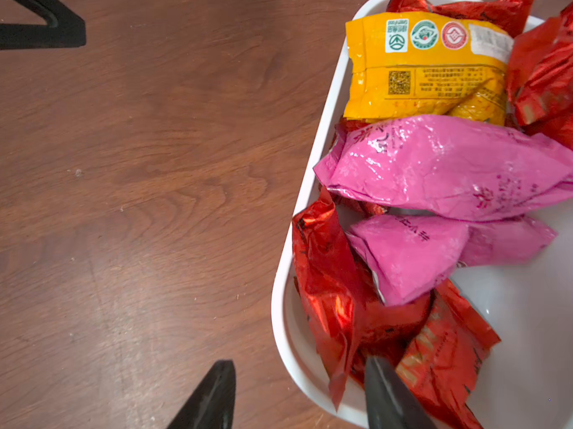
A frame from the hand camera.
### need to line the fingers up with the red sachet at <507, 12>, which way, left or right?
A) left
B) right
B

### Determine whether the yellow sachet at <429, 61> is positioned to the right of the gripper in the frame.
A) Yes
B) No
A

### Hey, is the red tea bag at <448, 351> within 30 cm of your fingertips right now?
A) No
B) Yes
B

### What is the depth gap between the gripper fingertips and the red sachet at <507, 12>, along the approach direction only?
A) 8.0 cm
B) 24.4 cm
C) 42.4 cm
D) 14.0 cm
D

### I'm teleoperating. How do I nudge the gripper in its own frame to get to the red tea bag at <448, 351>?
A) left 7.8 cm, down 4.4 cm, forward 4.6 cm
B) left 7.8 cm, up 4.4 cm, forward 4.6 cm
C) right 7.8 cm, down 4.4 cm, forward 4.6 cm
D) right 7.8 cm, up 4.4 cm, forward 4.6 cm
C

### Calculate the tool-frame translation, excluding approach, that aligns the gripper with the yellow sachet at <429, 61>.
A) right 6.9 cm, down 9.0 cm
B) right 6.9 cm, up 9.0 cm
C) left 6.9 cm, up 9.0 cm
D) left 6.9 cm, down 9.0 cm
B

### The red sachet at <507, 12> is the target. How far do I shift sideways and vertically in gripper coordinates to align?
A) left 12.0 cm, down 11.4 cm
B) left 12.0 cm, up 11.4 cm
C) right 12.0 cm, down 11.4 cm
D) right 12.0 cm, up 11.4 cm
D

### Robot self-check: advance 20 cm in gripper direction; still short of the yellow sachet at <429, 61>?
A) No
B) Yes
A

